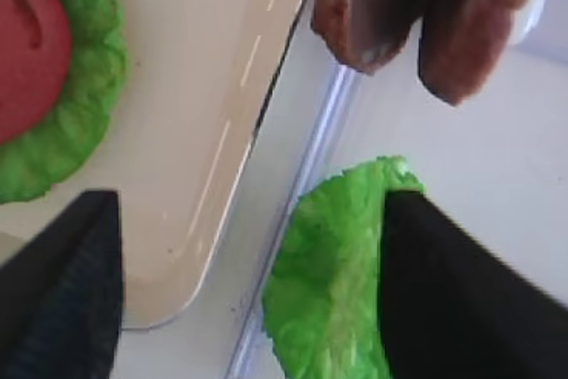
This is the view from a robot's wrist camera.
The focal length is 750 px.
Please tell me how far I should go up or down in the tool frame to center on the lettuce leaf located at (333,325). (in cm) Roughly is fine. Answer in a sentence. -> The up/down offset of the lettuce leaf located at (333,325) from the tool axis, in the gripper's own frame, is 12 cm down.
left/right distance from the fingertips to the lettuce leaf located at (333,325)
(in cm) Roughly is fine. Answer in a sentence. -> The left/right gap between the gripper fingers and the lettuce leaf located at (333,325) measures 3 cm to the right.
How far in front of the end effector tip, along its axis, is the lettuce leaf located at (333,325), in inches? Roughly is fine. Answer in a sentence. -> In the gripper's forward direction, the gap from the tips to the lettuce leaf located at (333,325) measures 5 in.
